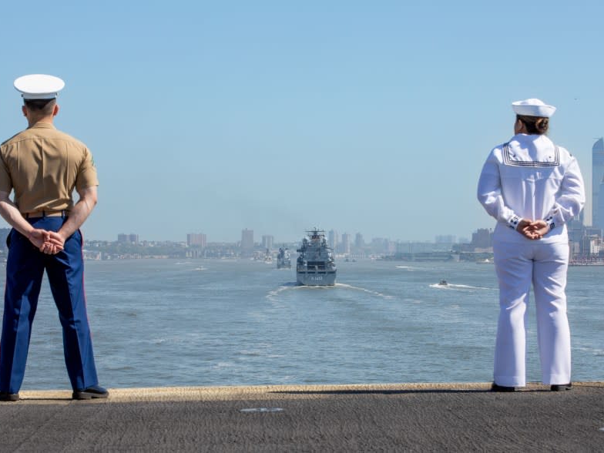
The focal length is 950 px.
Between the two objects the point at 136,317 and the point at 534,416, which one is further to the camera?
the point at 136,317

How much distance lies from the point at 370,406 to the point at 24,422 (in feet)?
5.29

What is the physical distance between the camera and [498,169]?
5.64m

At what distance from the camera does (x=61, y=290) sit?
5.17 metres

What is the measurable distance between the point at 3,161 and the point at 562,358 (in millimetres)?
3338

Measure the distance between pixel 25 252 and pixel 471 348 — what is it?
37.9 meters

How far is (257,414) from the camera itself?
4.36 metres

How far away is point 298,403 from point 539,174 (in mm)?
2083

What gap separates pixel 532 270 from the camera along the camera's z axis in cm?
561

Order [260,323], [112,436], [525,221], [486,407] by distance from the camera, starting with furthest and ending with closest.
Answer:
[260,323]
[525,221]
[486,407]
[112,436]

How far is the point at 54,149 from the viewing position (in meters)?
5.14

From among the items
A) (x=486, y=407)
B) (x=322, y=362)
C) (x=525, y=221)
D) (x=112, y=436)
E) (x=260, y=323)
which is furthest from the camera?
(x=260, y=323)

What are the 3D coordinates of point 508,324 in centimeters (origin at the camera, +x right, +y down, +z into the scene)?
(120, 57, 555)

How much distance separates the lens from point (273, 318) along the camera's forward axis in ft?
188

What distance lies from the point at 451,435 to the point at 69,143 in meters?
2.64

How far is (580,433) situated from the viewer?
12.7ft

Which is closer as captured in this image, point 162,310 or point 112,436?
point 112,436

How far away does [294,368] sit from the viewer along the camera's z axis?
35.1 metres

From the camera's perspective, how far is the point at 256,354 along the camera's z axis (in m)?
39.4

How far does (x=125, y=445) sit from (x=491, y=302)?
70.6 meters

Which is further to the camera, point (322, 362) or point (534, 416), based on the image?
point (322, 362)

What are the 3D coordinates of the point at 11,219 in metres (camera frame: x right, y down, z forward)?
(-1.56, -0.04, 5.08)

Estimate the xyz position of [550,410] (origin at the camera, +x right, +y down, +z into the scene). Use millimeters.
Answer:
(1179, 872, 4516)
